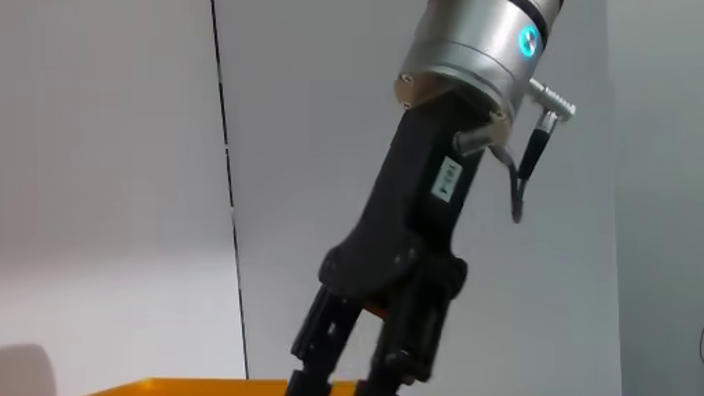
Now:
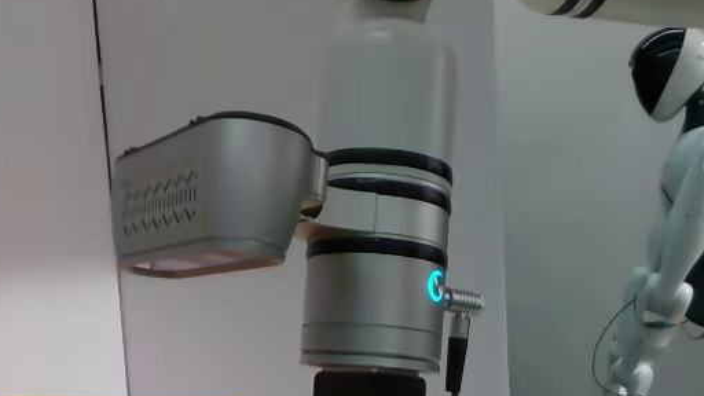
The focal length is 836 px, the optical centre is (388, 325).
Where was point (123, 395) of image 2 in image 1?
[243, 376]
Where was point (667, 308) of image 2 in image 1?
out of view
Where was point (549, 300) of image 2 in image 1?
[652, 281]
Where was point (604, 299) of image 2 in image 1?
out of view
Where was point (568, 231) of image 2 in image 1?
[672, 210]
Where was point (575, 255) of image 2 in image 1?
[679, 234]
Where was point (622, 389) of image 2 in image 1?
out of view
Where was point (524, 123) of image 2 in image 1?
[625, 100]
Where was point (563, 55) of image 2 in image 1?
[666, 29]
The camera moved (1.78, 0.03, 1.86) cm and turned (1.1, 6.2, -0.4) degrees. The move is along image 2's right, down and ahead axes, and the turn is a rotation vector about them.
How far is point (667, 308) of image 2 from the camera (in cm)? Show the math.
In image 1: out of view, so can't triangulate
Depth by eye: about 177.8 cm
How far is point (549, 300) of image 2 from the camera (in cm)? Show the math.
In image 1: (652, 281)
Lens distortion: small
Without the rotation = (652, 281) rotated by (-1.1, -6.2, 0.4) degrees = (556, 300)
Parallax in x = 556 - 549 = 7 px, too small to triangulate
Depth by eye: about 243.1 cm
